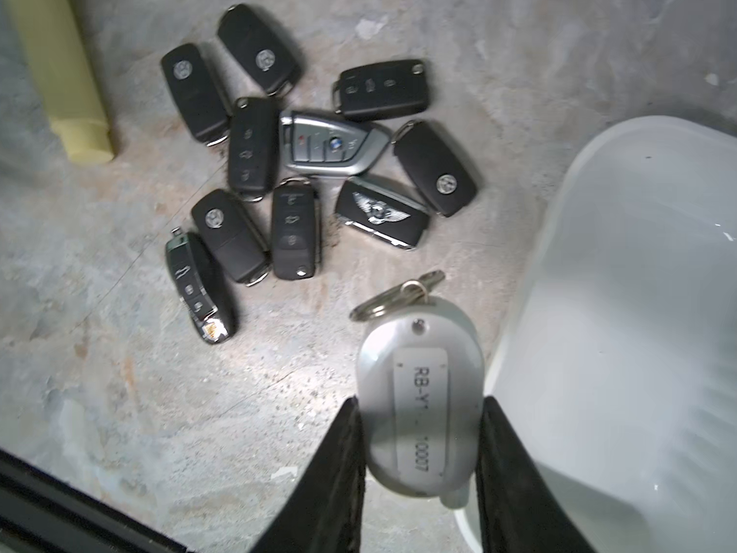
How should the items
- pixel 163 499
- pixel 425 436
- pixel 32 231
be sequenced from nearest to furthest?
pixel 425 436
pixel 163 499
pixel 32 231

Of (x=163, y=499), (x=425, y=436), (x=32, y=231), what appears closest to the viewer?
(x=425, y=436)

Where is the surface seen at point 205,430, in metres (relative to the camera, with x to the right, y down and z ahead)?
(-0.120, 0.108, 0.267)

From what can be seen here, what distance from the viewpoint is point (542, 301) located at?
0.757ft

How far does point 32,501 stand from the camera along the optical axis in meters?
0.284

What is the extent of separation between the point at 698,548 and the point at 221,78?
1.602 feet

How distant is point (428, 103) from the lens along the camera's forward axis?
24.5cm

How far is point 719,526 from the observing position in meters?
0.199

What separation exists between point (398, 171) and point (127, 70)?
244 mm

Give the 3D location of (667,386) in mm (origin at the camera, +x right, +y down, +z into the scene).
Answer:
(216, 75, 211)

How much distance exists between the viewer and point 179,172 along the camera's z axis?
289 millimetres

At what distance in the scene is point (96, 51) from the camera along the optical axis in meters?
0.311

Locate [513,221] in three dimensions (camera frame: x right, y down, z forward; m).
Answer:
(0.112, -0.039, 0.240)

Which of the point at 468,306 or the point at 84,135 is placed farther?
the point at 84,135

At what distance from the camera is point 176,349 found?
27.6 centimetres

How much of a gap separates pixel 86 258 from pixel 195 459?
6.76 inches

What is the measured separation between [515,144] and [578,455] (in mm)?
221

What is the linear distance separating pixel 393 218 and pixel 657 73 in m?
0.235

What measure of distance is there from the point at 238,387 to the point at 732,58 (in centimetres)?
45.3

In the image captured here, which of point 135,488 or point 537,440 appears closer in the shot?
point 537,440

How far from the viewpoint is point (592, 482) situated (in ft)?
0.707

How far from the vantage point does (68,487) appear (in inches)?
11.04
